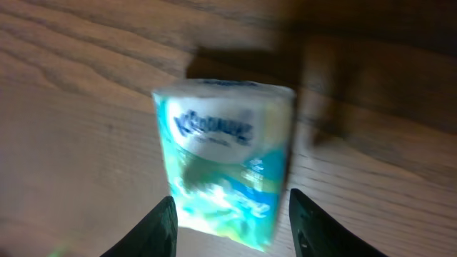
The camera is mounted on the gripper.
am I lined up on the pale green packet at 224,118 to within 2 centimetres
no
